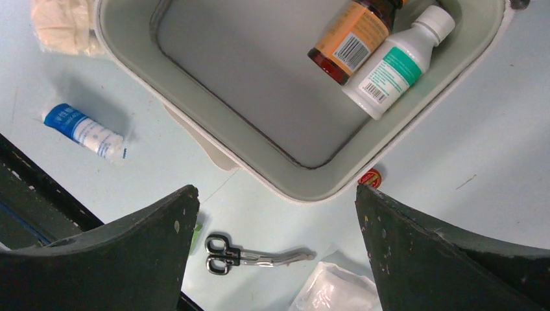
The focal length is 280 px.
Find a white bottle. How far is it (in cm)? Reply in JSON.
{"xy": [397, 63], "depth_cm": 23.3}
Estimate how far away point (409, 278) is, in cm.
8.9
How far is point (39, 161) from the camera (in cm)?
36.8
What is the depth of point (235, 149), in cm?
24.5
